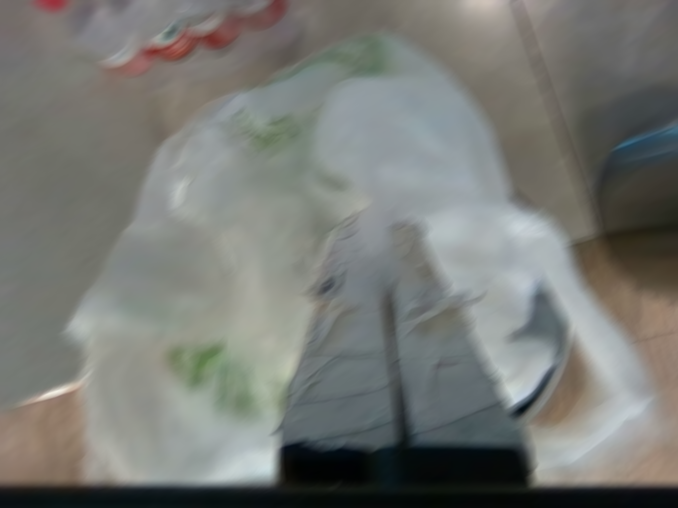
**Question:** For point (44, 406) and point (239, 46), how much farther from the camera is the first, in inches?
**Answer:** 4.8 in

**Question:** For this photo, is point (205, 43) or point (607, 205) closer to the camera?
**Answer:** point (607, 205)

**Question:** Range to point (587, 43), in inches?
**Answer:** 21.6 in

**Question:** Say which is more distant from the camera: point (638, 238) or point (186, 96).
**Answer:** point (186, 96)

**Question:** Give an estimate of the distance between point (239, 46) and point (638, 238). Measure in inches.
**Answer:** 20.9 in

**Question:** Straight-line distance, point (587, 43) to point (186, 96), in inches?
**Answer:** 21.5 in

